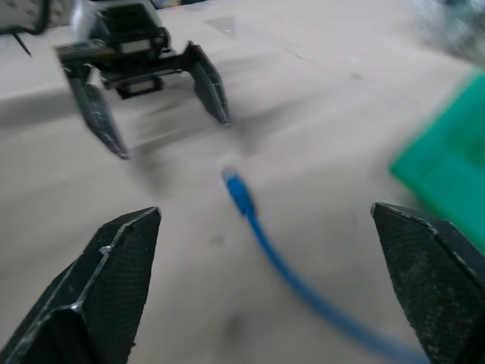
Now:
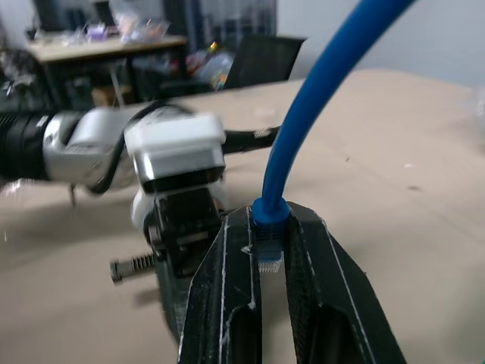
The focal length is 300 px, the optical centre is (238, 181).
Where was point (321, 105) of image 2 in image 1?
on the gripper
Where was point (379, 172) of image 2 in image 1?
[327, 66]
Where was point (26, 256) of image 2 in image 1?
out of view
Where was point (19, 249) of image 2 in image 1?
out of view
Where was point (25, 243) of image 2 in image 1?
out of view
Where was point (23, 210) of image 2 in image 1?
out of view
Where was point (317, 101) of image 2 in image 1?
on the gripper
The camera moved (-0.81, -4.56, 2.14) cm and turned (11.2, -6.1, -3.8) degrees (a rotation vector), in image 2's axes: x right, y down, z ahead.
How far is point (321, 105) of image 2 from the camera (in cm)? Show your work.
Match in image 1: it moves with the camera, so can't triangulate
Estimated depth ≈ 6.1 cm
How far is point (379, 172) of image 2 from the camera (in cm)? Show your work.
Match in image 1: (327, 66)
Lens distortion: small
Without the rotation = (327, 66) rotated by (-11.2, 6.1, 3.8) degrees = (363, 133)
Disparity in y = 133 - 172 = -39 px
Pixels from centre = 133 - 181 = -48 px
Depth = (focal length × move down - pixels from centre × move ahead) / disparity = (300 × (-4.56) - (-48) × 2.14) / (-39) = (-1368 - (-102.72)) / (-39) = -1265.28 / (-39) = 32.4 cm
